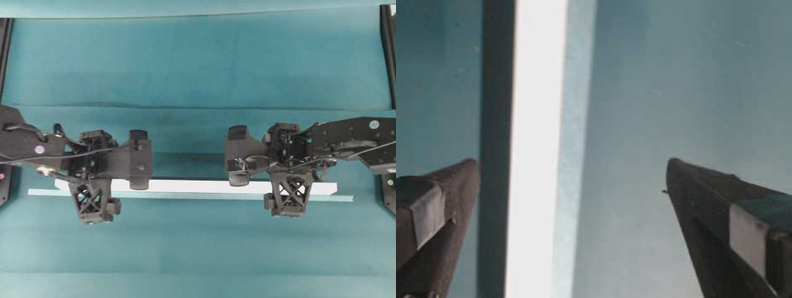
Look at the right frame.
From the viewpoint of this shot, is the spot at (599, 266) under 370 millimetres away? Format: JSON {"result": true}
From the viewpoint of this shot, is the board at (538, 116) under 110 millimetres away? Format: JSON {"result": false}
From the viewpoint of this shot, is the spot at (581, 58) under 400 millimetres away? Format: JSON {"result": true}
